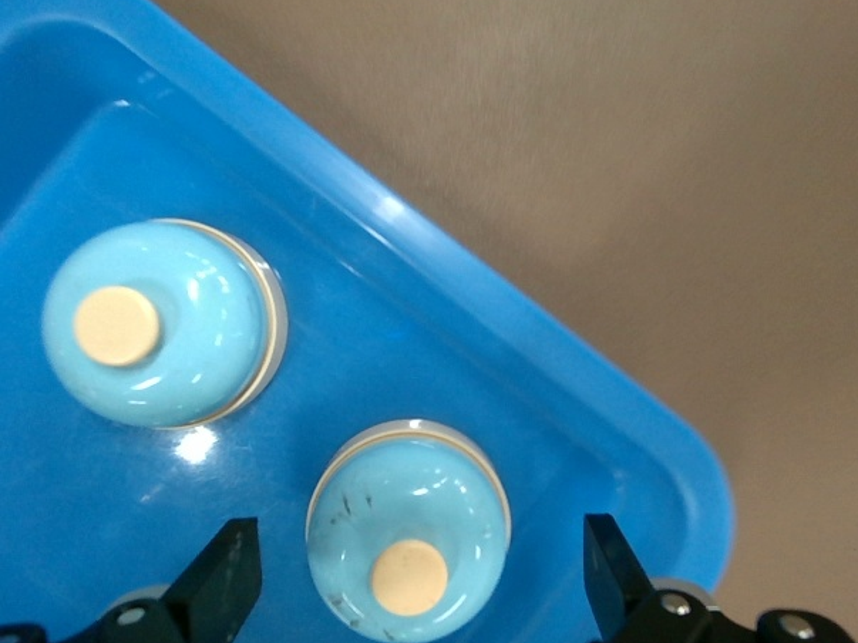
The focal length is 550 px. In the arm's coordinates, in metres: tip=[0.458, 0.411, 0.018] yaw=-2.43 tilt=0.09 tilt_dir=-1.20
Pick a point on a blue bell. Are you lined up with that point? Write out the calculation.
Blue bell: pixel (409, 548)
Where the gripper would land: (422, 525)
Offset right in the picture: about -0.003 m
Offset up in the picture: about 0.001 m
Picture right, in the arm's axes = (cos(yaw), sin(yaw)) = (cos(-2.43), sin(-2.43)) = (-0.757, -0.653)
Picture up, in the arm's axes = (-sin(yaw), cos(yaw)) = (0.653, -0.757)
Move = offset right * picture right + offset up * picture up = -0.003 * (-0.757, -0.653) + 0.001 * (0.653, -0.757) = (0.003, 0.001) m
Target = tip + move = (0.458, 0.411) + (0.003, 0.001) = (0.461, 0.412) m
Distance to move = sqrt(0.003^2 + 0.001^2) = 0.003 m
Lined up (within 0.02 m)? 0.003 < 0.02, so yes
